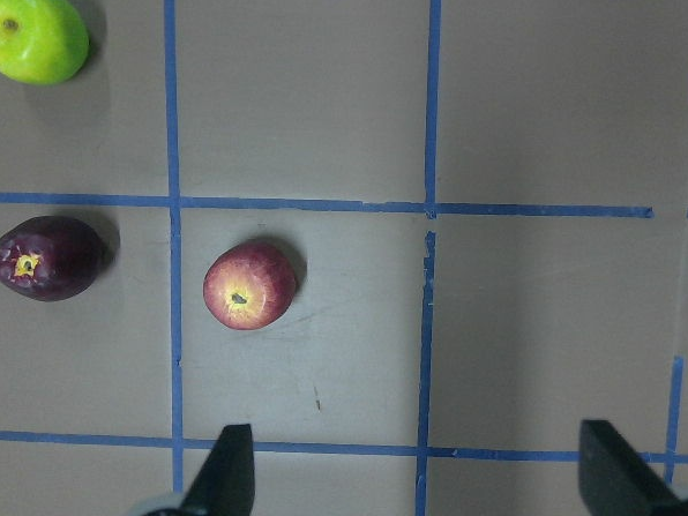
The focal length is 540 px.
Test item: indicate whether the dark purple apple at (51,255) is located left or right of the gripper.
Left
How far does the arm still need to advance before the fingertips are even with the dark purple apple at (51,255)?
Around 0.283 m
